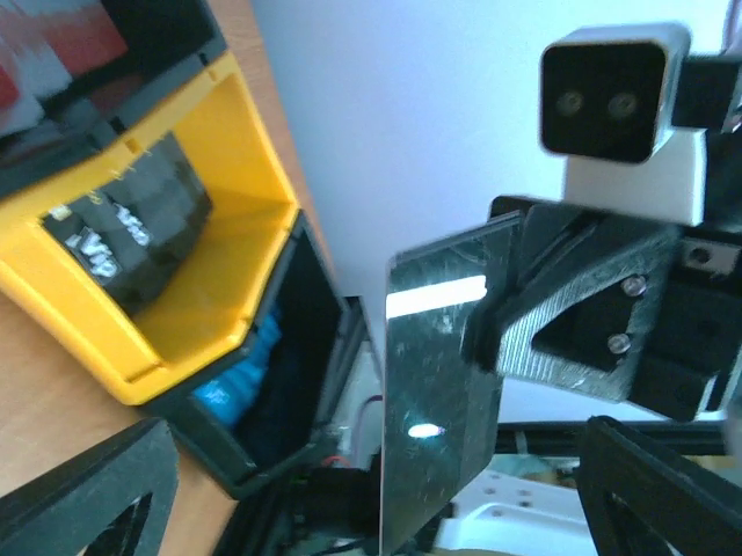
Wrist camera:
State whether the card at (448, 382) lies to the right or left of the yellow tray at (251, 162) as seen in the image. right
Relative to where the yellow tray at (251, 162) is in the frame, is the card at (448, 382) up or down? down
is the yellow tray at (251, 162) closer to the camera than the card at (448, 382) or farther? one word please farther
